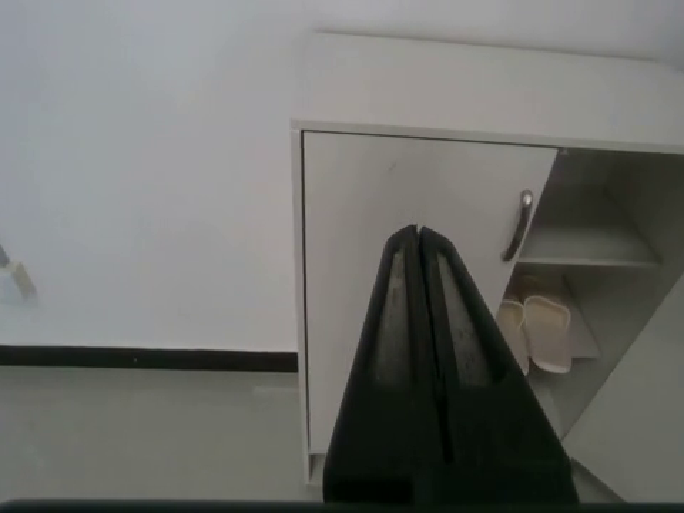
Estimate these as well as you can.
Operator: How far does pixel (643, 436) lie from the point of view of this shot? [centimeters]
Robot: 74.1 cm
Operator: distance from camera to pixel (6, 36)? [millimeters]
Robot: 690 mm
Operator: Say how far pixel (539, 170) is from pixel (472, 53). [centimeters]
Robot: 25.0 cm
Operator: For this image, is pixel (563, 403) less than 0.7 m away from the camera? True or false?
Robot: false
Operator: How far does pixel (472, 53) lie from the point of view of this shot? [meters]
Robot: 0.628 m
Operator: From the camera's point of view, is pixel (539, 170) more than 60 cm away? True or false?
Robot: false
